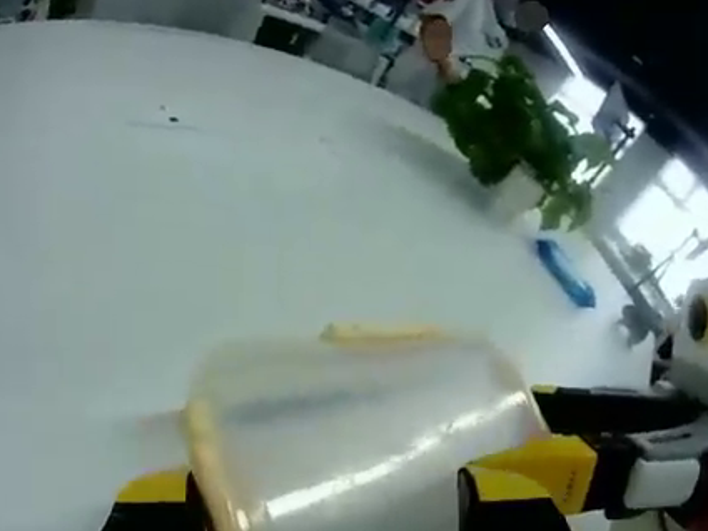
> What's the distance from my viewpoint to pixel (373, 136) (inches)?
about 24.4 in
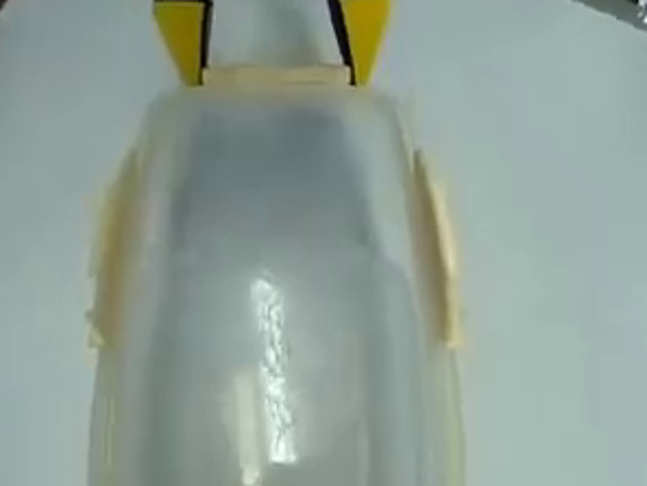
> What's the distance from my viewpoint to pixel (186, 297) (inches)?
about 6.9 in
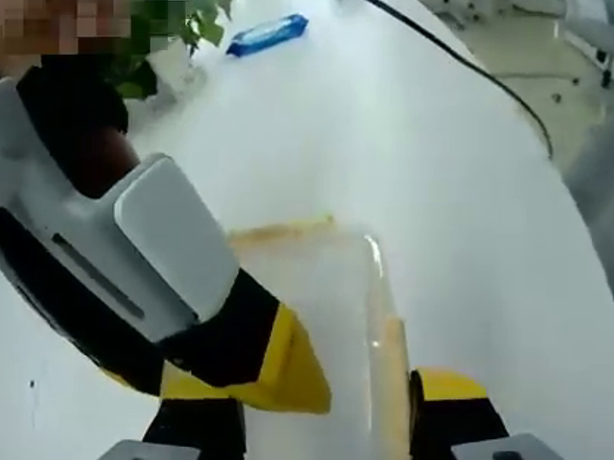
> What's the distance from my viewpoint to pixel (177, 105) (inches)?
about 20.8 in
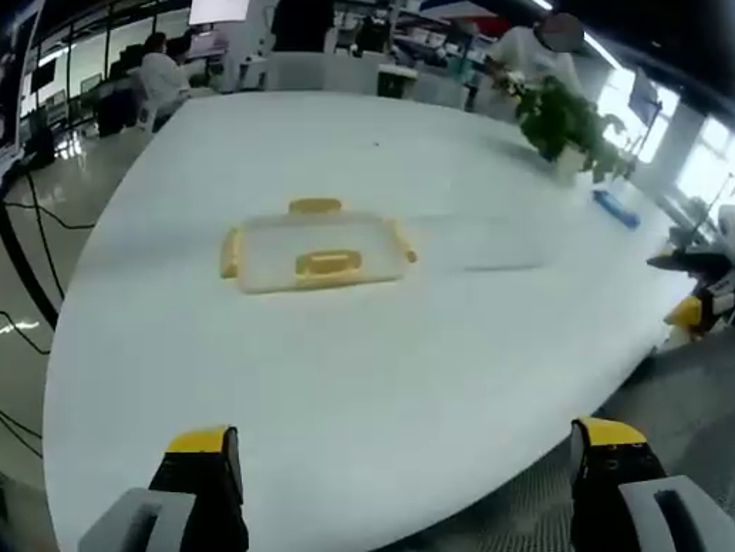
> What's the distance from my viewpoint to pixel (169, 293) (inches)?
about 9.8 in
